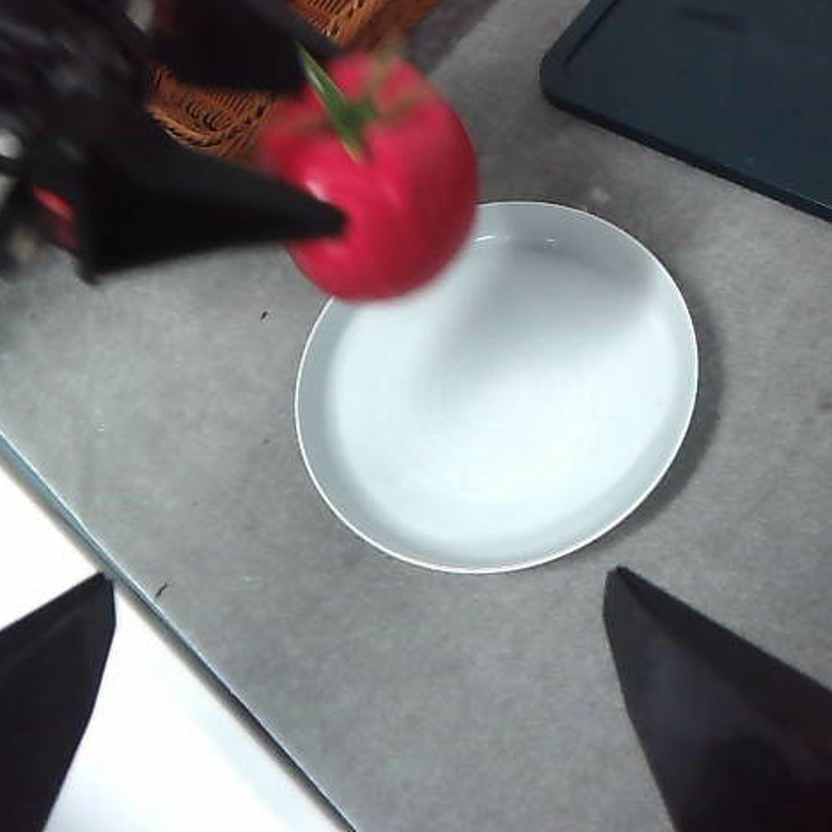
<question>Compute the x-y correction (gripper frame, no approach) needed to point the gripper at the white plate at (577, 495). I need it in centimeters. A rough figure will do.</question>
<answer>Move the gripper 9 centimeters right and 9 centimeters down.</answer>
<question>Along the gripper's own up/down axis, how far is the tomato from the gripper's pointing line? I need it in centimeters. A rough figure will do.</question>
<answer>Roughly 5 centimeters up.</answer>
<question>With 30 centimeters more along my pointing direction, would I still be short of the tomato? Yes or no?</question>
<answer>No</answer>
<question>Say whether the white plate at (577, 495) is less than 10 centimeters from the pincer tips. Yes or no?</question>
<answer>No</answer>
